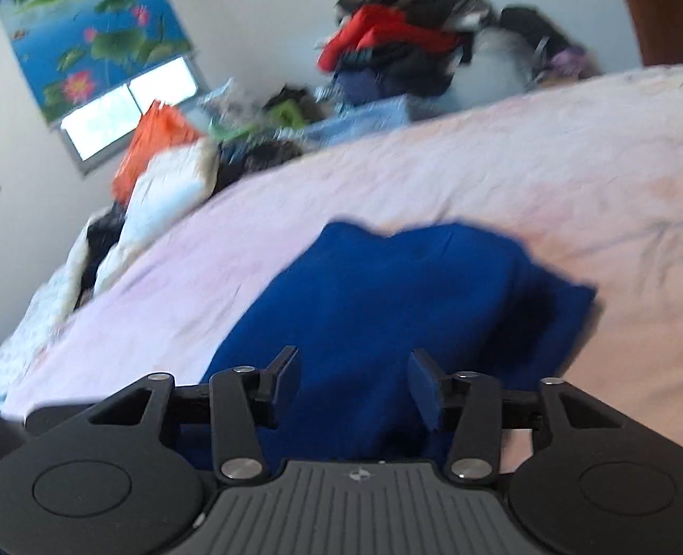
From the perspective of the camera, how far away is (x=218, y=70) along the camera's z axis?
252.6 cm

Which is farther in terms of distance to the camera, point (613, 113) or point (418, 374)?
point (613, 113)

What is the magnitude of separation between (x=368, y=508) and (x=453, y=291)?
172mm

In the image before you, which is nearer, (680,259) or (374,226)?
(680,259)

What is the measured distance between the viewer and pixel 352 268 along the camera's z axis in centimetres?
27.6

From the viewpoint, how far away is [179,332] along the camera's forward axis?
1.413ft

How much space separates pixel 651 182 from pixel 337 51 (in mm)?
1827

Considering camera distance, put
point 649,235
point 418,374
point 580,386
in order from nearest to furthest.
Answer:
point 418,374 < point 580,386 < point 649,235

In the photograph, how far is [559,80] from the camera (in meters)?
1.49

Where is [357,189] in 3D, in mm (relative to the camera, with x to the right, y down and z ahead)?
(22, -121, 528)

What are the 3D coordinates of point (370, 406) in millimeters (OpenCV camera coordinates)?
(14, 62, 181)

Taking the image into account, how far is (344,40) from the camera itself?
1.62 m

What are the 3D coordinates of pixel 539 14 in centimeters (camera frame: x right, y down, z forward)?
(100.9, -134.5, 147.7)

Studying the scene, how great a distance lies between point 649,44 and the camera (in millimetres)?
1296

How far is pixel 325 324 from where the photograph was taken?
24.0 centimetres

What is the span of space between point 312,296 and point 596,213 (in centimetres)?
22.6

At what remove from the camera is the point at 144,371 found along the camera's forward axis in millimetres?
394

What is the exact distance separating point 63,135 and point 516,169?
241.9cm

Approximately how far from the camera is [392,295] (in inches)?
9.06

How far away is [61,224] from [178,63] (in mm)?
1385

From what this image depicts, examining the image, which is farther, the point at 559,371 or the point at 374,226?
the point at 374,226

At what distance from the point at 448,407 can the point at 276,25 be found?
3028 mm

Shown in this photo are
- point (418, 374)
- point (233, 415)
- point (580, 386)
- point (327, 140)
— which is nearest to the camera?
point (233, 415)
